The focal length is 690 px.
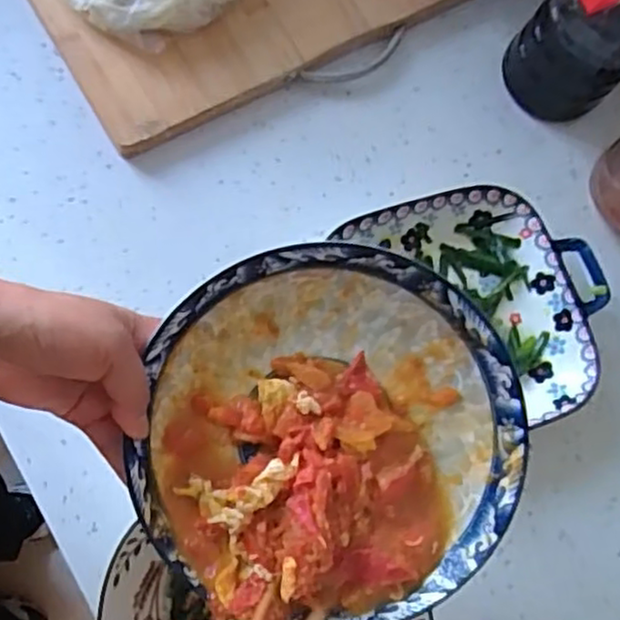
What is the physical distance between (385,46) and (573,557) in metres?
0.427

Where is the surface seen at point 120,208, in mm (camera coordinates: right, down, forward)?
(-150, -77, 523)

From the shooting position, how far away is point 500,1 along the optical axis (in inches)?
25.98

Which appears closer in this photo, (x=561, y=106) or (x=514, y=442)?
(x=514, y=442)

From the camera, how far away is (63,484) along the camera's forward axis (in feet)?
1.517

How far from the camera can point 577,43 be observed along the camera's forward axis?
57.1cm

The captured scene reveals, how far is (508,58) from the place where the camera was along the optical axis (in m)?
0.641

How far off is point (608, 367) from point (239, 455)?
336 mm

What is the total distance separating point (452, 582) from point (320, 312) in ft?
0.515

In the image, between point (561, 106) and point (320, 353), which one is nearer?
point (320, 353)

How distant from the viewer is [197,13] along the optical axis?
0.545 metres

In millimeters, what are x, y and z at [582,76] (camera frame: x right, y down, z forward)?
(201, -177, 596)

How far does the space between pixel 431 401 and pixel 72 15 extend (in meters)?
0.401

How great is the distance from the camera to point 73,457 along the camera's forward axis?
1.531 feet

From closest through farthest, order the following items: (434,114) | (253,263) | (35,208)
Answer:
(253,263)
(35,208)
(434,114)

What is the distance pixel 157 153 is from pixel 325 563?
0.341m

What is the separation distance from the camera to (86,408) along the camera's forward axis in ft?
1.175

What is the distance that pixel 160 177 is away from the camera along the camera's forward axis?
54.0 cm

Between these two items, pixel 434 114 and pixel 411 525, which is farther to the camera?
pixel 434 114

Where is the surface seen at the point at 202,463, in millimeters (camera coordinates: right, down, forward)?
(-62, 85, 371)

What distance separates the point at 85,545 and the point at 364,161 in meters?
0.372

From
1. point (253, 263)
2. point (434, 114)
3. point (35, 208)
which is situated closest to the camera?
point (253, 263)

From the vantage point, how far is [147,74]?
0.534 m
